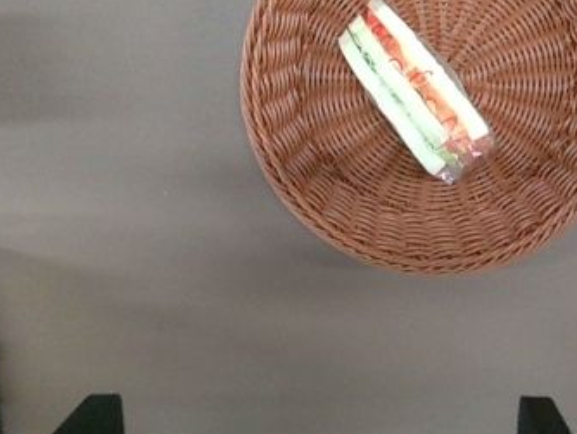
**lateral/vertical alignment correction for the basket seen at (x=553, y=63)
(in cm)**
About 15.4 centimetres to the right and 9.2 centimetres up.

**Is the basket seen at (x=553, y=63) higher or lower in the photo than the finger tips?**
In the photo, the basket seen at (x=553, y=63) appears higher than the finger tips.

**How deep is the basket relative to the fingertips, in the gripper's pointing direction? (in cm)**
38.2 centimetres more.

